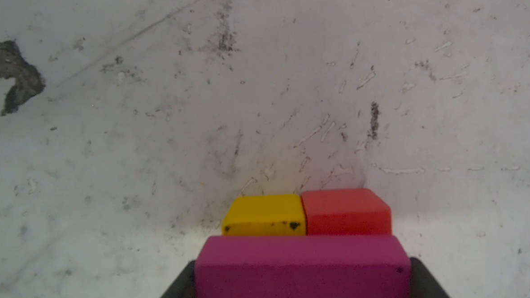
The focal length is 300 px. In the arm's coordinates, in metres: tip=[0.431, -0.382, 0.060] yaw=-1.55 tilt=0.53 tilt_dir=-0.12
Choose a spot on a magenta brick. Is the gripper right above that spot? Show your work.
Magenta brick: pixel (302, 295)
Spot straight below the gripper: (302, 281)
Gap right in the image ≈ -0.001 m
Gap up in the image ≈ 0.001 m
Image right, in the arm's axes = (cos(yaw), sin(yaw)) = (cos(-1.55), sin(-1.55)) = (0.021, -1.000)
Image up, in the arm's axes = (-sin(yaw), cos(yaw)) = (1.000, 0.021)
Move = gap right × image right + gap up × image up = -0.001 × (0.021, -1.000) + 0.001 × (1.000, 0.021) = (0.001, 0.001) m
New position = tip + move = (0.431, -0.382) + (0.001, 0.001) = (0.432, -0.381) m
Distance to move = √(0.001² + 0.001²) = 0.001 m
Lined up (within 0.02 m)? 0.001 < 0.02, so yes
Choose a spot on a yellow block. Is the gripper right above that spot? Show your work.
Yellow block: pixel (264, 213)
Spot straight below the gripper: (302, 281)
Gap right in the image ≈ -0.013 m
Gap up in the image ≈ 0.016 m
Image right, in the arm's axes = (cos(yaw), sin(yaw)) = (cos(-1.55), sin(-1.55)) = (0.021, -1.000)
Image up, in the arm's axes = (-sin(yaw), cos(yaw)) = (1.000, 0.021)
Move = gap right × image right + gap up × image up = -0.013 × (0.021, -1.000) + 0.016 × (1.000, 0.021) = (0.016, 0.013) m
New position = tip + move = (0.431, -0.382) + (0.016, 0.013) = (0.447, -0.369) m
Distance to move = √(0.016² + 0.013²) = 0.021 m
Lined up (within 0.02 m)? 0.021 ≥ 0.02, so no
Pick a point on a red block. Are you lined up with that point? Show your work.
Red block: pixel (345, 211)
Spot straight below the gripper: (302, 281)
Gap right in the image ≈ 0.015 m
Gap up in the image ≈ 0.018 m
Image right, in the arm's axes = (cos(yaw), sin(yaw)) = (cos(-1.55), sin(-1.55)) = (0.021, -1.000)
Image up, in the arm's axes = (-sin(yaw), cos(yaw)) = (1.000, 0.021)
Move = gap right × image right + gap up × image up = 0.015 × (0.021, -1.000) + 0.018 × (1.000, 0.021) = (0.018, -0.015) m
New position = tip + move = (0.431, -0.382) + (0.018, -0.015) = (0.449, -0.397) m
Distance to move = √(0.018² + (-0.015)²) = 0.023 m
Lined up (within 0.02 m)? 0.023 ≥ 0.02, so no
